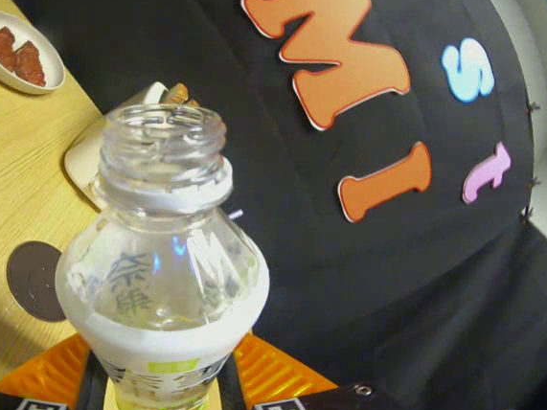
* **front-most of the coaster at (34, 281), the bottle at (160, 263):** the bottle
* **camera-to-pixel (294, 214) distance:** 80.4cm
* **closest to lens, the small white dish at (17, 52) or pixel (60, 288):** pixel (60, 288)
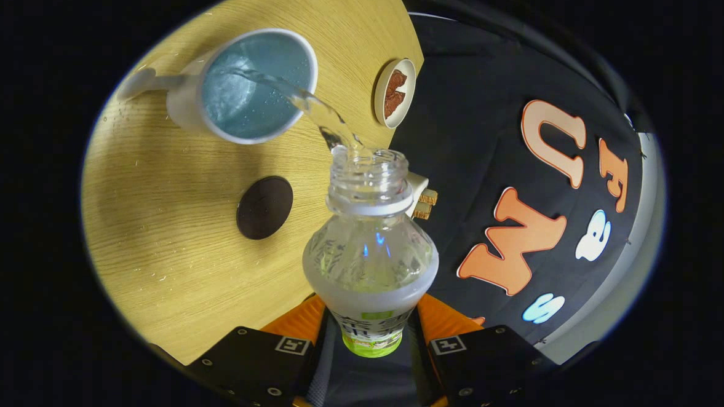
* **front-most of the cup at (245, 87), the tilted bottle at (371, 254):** the tilted bottle
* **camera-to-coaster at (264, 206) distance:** 25.9cm
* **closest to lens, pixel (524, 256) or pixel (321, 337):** pixel (321, 337)
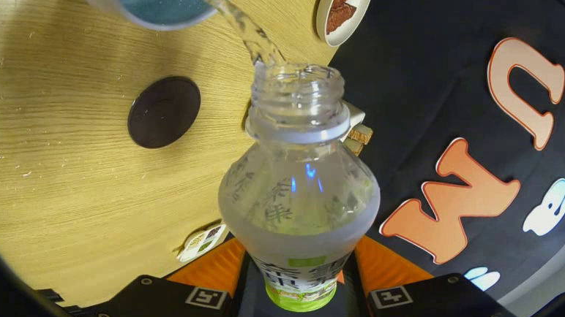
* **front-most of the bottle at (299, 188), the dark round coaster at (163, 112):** the bottle
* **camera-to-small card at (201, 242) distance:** 66.1cm
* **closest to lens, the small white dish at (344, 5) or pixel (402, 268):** pixel (402, 268)
